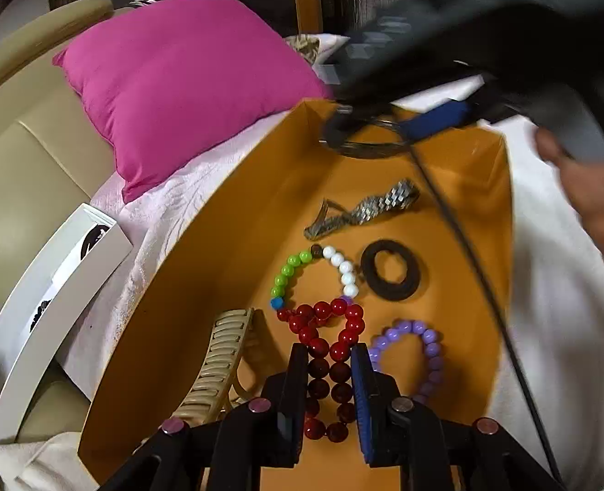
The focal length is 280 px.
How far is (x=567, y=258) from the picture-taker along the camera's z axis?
0.18 m

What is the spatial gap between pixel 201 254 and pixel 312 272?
82 mm

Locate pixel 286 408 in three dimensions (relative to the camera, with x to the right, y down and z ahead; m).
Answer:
(-0.005, 0.047, 0.072)

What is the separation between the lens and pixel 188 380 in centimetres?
17.3

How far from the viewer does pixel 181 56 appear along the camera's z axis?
30.2 centimetres

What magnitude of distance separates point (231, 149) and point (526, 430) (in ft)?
1.43

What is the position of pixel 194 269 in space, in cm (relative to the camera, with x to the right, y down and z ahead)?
(-7.7, 1.6, 19.3)

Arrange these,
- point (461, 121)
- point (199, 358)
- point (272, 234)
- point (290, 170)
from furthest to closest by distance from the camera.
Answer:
point (290, 170) → point (272, 234) → point (199, 358) → point (461, 121)

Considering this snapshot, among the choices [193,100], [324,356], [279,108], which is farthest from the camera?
[279,108]

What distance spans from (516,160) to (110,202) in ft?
1.80

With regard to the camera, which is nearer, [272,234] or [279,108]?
[272,234]

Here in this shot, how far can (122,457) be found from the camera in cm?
12.9

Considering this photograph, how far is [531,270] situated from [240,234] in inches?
9.71

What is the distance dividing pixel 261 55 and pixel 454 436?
0.50 meters

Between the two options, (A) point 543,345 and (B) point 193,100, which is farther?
(B) point 193,100

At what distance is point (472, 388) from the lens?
121 millimetres

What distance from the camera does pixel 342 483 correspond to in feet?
0.39

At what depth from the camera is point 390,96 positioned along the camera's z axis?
4.16 inches

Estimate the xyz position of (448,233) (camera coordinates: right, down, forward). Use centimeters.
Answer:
(11.7, -1.2, 20.6)

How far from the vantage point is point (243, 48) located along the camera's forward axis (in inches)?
14.14

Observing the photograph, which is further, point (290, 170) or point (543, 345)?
point (290, 170)

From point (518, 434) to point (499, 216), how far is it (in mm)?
159

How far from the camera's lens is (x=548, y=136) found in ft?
0.27
